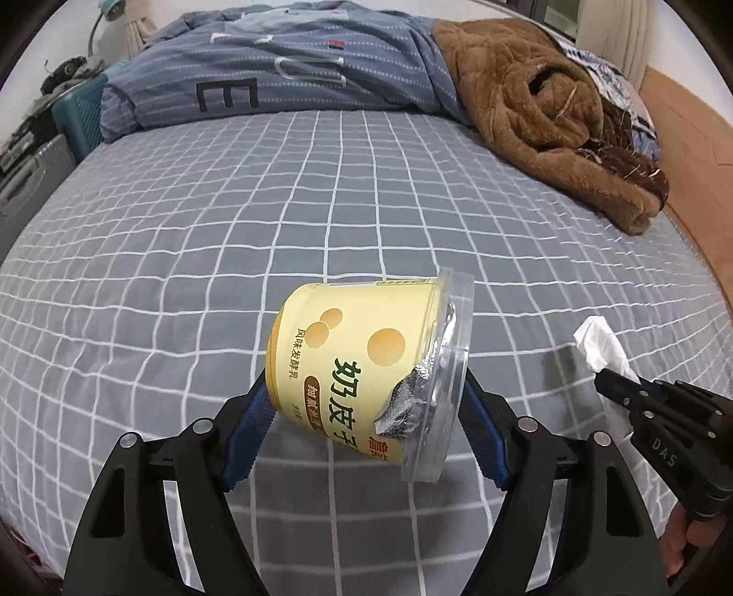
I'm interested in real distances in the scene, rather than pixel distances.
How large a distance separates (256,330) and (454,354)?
160 millimetres

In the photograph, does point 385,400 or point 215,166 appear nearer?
point 385,400

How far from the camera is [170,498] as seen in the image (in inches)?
4.51

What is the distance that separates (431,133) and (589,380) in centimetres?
52.4

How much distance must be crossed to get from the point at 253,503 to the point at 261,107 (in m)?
0.69

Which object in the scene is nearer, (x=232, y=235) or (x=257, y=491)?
(x=257, y=491)

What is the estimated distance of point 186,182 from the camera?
326 mm

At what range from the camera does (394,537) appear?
0.12 m

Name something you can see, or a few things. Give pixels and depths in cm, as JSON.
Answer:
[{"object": "bed", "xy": [229, 220], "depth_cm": 27.0}, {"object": "blue striped quilt", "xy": [284, 69], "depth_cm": 43.8}, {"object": "brown fleece blanket", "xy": [541, 124], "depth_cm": 40.2}]

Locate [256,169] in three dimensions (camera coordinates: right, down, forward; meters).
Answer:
(-0.152, -0.188, 0.349)

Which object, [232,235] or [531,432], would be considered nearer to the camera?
[531,432]

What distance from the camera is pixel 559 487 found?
137mm

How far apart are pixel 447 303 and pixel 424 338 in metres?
0.01

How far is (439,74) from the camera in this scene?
0.47 m

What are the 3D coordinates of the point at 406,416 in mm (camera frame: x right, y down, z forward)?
(12, 32, 73)

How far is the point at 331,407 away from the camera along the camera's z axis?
0.09 meters

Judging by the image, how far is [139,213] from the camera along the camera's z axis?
0.907 ft

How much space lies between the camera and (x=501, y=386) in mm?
189
